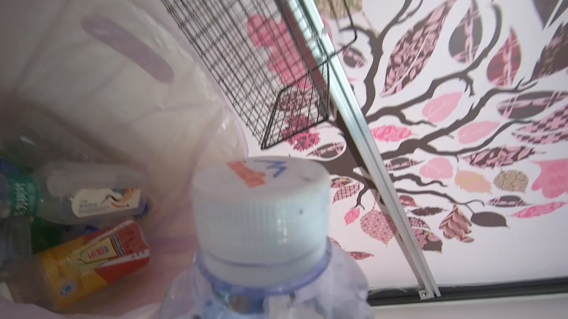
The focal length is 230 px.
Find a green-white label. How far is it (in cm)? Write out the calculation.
Pixel: (21, 184)
Edge pixels: (21, 175), (25, 215)
Apparent span = sqrt((25 - 21)^2 + (215 - 175)^2) = 40 px
Physical span: about 3.7 cm
Distance = focal length * physical span / apparent span = 230 * 3.7 / 40 = 21.3 cm
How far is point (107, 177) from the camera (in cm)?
28.4
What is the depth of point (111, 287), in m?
0.253
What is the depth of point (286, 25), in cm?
34.8
